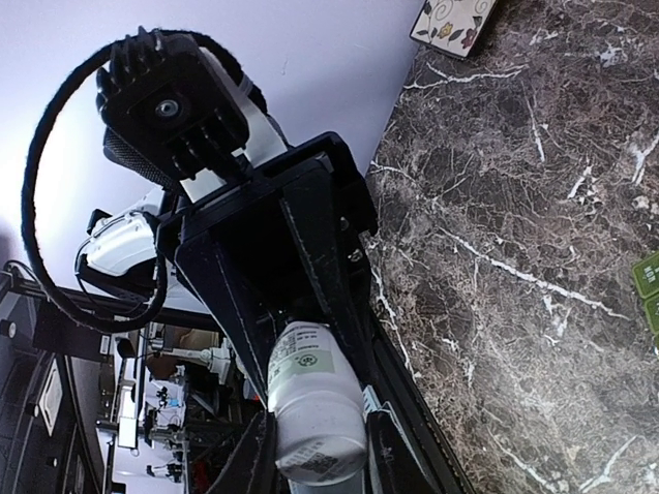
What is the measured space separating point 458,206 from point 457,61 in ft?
0.786

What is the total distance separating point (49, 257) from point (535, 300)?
88.6 centimetres

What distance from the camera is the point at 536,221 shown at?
1.066 ft

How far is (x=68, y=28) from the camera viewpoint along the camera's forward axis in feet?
1.397

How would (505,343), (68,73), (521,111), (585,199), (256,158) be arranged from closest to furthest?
(256,158), (585,199), (505,343), (521,111), (68,73)

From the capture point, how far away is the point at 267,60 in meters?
0.574

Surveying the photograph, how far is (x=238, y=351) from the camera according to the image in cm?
11.9

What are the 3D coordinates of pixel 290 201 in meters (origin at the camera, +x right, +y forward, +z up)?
(-0.015, 0.135, 0.018)

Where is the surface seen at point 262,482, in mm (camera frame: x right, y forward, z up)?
(-15, 69, -55)

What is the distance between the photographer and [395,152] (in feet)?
1.968

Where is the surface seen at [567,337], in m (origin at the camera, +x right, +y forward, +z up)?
(0.218, 0.268, -0.082)

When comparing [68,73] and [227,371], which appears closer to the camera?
[68,73]

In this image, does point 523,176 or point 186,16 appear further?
point 186,16

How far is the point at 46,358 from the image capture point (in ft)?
11.675

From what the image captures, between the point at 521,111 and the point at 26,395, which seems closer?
the point at 521,111

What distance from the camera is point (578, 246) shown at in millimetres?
275

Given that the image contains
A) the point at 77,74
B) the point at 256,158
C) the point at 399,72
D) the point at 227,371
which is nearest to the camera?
the point at 77,74

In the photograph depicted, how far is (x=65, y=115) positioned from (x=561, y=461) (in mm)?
867

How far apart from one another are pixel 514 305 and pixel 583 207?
123 millimetres

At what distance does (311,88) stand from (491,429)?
1.996 ft

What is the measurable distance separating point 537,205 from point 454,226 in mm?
127

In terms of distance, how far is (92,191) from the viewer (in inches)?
23.16

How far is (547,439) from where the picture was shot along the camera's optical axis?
0.832ft
